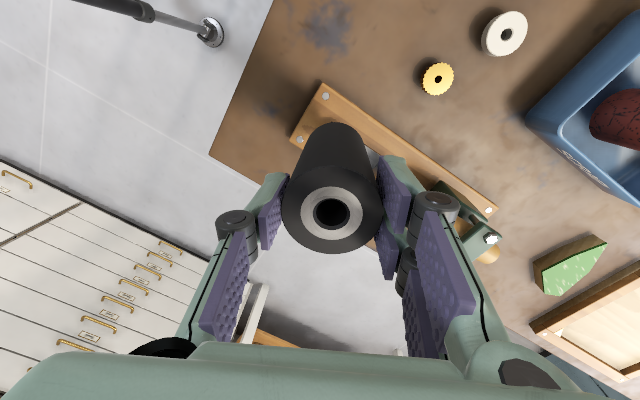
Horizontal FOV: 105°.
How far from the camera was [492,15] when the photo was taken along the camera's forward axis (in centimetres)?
22.1

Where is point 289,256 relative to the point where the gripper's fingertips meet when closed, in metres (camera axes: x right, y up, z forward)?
(-0.186, -0.331, 1.335)

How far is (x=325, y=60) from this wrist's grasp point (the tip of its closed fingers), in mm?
182

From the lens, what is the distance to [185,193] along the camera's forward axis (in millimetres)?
1311

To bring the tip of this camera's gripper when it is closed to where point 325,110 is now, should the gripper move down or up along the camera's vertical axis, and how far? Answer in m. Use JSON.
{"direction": "up", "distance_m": 0.094}

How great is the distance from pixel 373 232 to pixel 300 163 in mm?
52

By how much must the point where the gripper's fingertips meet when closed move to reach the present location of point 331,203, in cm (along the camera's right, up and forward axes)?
(0.1, 0.0, 1.6)

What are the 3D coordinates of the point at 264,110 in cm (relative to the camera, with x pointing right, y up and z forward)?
(-6.1, 9.8, 27.2)

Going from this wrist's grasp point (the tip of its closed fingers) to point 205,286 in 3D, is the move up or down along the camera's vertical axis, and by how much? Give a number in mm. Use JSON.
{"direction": "down", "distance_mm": 22}

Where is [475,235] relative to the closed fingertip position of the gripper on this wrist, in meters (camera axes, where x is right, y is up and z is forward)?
(0.126, -0.028, 0.080)

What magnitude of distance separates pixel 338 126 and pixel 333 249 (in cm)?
9.5

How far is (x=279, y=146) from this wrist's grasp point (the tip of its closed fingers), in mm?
180

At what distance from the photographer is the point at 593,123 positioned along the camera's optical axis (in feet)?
0.812

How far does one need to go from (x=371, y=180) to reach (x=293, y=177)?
0.036m

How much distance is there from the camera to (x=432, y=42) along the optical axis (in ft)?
0.764

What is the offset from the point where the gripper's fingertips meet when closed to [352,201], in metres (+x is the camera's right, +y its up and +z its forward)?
(0.009, 0.001, -0.014)

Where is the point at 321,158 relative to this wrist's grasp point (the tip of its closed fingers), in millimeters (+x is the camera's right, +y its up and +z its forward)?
(-5, 22, -11)

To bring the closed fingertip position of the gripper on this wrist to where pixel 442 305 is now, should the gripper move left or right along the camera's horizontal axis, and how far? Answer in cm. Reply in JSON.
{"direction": "right", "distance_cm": 2.2}

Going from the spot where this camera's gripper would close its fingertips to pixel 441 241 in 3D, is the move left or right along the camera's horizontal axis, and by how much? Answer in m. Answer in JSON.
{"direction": "right", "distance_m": 0.027}

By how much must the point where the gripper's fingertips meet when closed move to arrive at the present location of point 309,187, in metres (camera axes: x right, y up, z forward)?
(-0.011, 0.008, -0.016)
